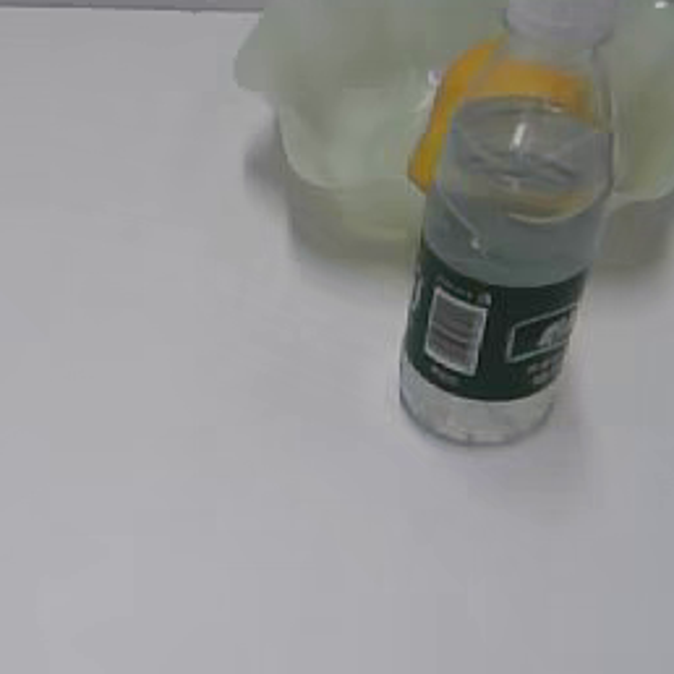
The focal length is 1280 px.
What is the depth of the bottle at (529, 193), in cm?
40.7
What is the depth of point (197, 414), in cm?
48.8
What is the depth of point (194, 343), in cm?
51.5
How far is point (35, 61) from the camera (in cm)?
65.5
